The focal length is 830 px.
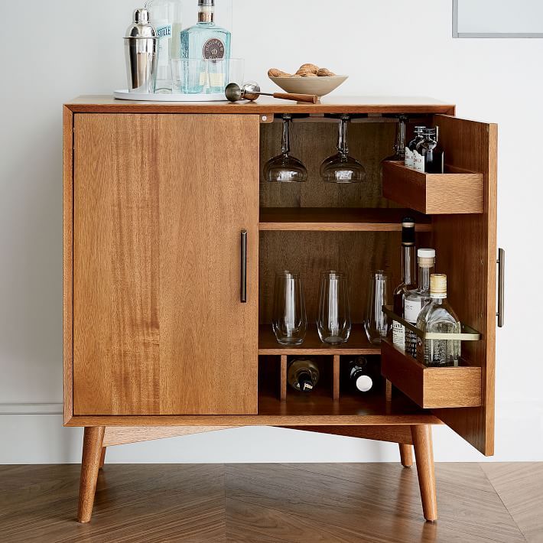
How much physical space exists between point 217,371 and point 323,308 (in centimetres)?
38

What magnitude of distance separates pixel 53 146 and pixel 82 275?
2.26 feet

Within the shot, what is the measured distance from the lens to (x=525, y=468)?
2773mm

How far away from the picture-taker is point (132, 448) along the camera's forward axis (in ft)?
9.14

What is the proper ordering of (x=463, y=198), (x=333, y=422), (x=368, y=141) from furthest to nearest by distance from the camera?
(x=368, y=141) > (x=333, y=422) > (x=463, y=198)

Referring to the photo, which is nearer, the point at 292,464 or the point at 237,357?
the point at 237,357

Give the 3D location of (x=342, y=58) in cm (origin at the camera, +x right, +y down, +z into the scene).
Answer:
(22, -68, 264)

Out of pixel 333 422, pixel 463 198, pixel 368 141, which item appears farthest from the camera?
pixel 368 141

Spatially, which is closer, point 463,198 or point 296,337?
point 463,198

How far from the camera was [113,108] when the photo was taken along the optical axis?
6.85ft

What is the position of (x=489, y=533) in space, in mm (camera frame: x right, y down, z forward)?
(607, 728, 2309)

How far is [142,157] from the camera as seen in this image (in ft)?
6.89

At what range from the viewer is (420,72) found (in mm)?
2656

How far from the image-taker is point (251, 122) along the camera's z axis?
211 cm

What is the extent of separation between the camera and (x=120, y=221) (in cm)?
212

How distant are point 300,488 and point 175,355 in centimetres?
71

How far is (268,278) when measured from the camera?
2.67 m

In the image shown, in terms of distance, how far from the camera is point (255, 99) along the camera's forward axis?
2.26m

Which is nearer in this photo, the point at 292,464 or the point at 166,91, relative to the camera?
the point at 166,91

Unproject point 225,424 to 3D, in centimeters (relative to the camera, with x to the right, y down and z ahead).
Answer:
(-12, 41, 220)

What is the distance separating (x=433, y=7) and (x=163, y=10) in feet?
2.84

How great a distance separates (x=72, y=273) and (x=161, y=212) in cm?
28

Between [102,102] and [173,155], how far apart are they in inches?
10.2
